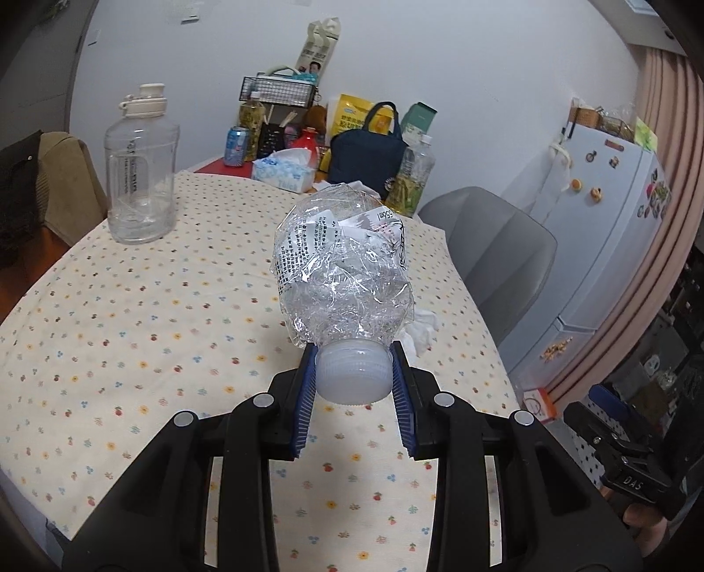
What's the distance to the surface at (335,310) from the camera position? In millimeters, please. A rough figure will do.
Answer: 128
What's the distance to the surface at (305,213) from the camera position? In millimeters, please. A rough figure will do.
Answer: 146
What's the distance to the surface at (542,308) from the camera position? In millimeters, please. A rough figure will do.
Answer: 1000
